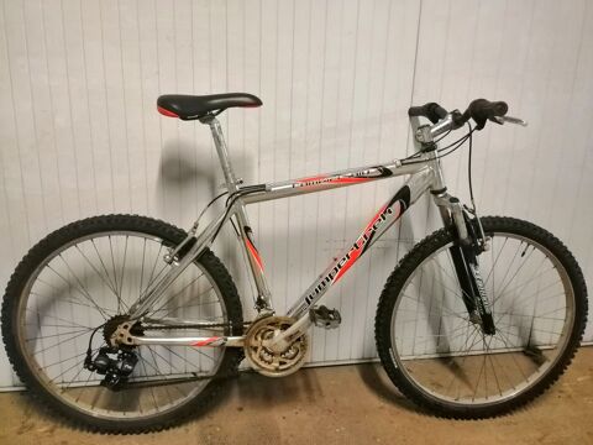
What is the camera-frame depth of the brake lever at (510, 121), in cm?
107.6
